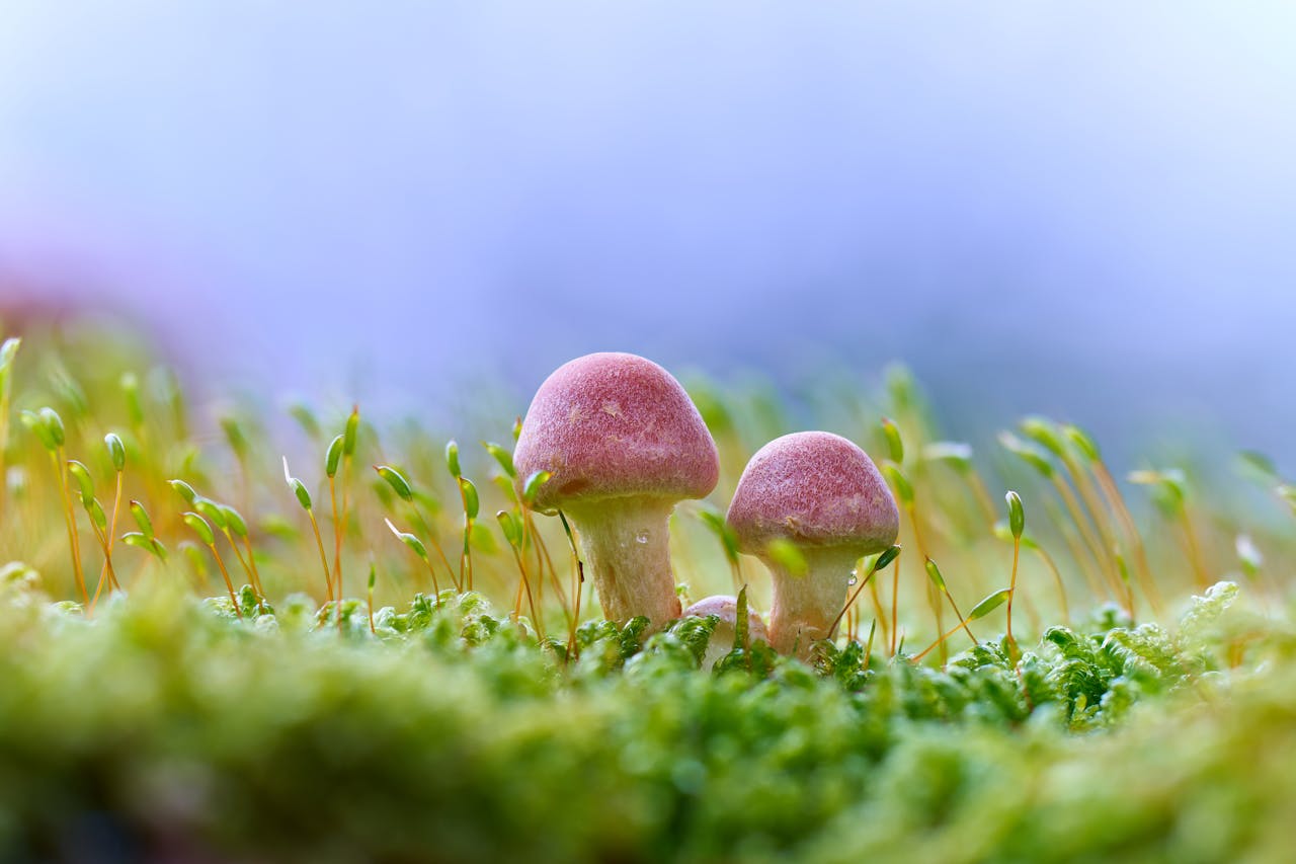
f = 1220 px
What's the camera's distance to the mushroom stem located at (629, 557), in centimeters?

11.0cm

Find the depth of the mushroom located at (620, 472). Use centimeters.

10.0cm

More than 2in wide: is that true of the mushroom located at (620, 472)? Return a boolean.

false

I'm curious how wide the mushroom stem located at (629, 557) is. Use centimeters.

0.8cm

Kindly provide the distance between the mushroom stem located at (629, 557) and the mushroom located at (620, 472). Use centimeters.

1.2cm

